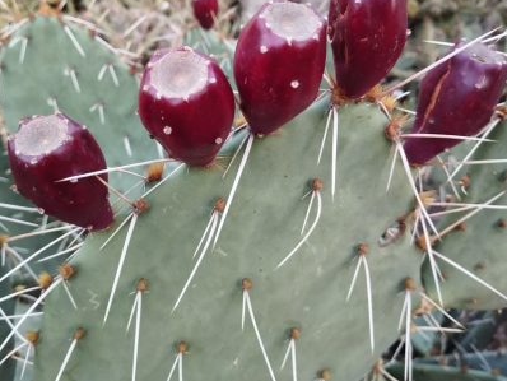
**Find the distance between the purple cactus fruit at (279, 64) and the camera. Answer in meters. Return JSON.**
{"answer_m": 0.436}

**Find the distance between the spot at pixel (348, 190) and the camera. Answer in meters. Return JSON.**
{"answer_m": 0.525}

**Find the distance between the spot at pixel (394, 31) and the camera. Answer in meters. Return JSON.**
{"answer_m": 0.452}

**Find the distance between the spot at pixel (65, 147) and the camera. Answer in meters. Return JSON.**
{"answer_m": 0.457}

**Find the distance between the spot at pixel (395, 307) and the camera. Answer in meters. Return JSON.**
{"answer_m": 0.581}

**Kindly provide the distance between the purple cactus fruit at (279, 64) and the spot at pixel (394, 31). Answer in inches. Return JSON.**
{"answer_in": 2.0}

